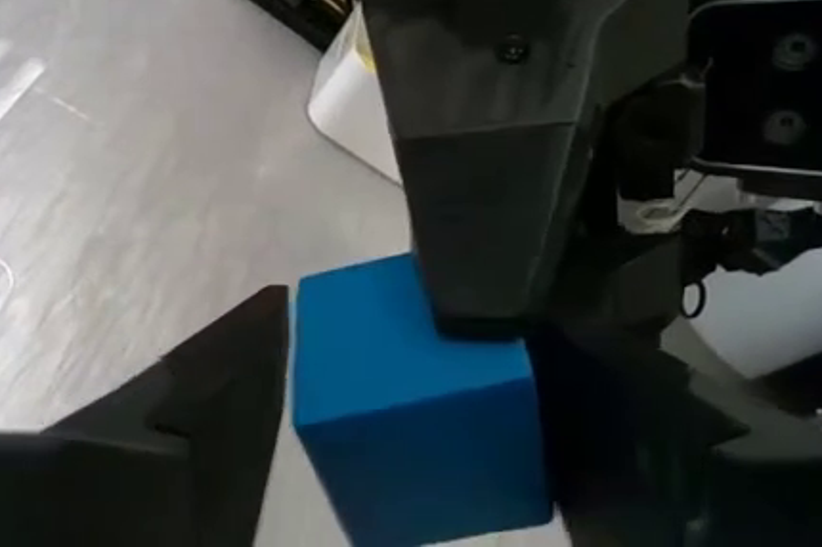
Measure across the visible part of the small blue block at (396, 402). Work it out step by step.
True span ≈ 3.0 cm
Edge pixels: (293, 421), (534, 378)
Span in pixels = √((534 - 293)² + (421 - 378)²) = 245 px
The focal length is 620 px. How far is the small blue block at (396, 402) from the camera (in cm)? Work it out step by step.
Distance = focal length × true span / span in pixels = 620 × 3.0 / 245 = 7.6 cm
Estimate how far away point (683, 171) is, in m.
0.15
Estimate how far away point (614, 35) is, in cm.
10.2
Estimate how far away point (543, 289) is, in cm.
7.9
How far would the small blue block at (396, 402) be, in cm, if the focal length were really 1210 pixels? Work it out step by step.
Distance = focal length × true span / span in pixels = 1210 × 3.0 / 245 = 14.8 cm
